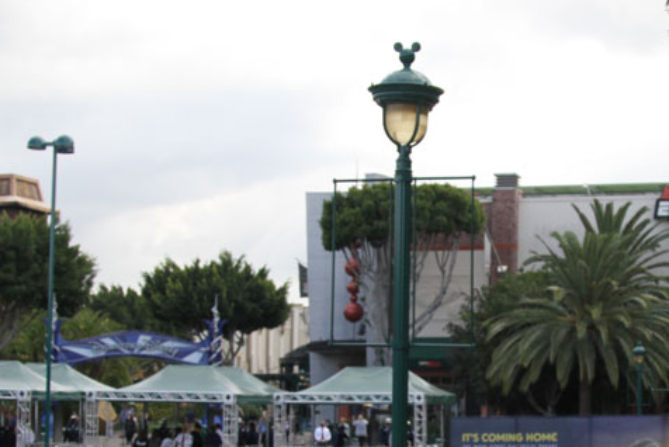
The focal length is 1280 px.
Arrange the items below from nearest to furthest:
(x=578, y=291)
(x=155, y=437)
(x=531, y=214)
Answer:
(x=155, y=437) < (x=578, y=291) < (x=531, y=214)

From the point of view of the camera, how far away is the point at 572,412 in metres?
58.1

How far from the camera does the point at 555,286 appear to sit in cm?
5277

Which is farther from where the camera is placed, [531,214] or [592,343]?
[531,214]

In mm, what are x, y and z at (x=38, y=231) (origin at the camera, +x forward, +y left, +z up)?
(66796, 14878, -467)

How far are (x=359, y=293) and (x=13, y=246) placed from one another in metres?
17.5

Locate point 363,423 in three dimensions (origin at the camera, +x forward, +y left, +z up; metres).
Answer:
(59.58, -1.34, -9.39)

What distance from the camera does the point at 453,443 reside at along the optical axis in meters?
38.0

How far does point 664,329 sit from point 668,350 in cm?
212

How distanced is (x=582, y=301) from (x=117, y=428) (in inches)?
1199

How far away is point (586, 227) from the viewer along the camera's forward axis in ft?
176

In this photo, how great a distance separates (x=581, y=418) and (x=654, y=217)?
30204 millimetres

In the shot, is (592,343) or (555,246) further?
(555,246)

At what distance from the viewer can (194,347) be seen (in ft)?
164

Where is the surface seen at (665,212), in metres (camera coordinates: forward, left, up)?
(66.92, -17.62, 0.61)

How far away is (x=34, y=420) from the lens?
53437 mm

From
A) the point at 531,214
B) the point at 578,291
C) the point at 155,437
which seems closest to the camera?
the point at 155,437

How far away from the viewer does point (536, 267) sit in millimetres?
70157

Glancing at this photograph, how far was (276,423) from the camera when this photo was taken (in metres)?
40.4

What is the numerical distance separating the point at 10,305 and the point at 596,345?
32225 millimetres

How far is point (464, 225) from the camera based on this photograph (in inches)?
2505

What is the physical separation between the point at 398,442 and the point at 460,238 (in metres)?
56.5
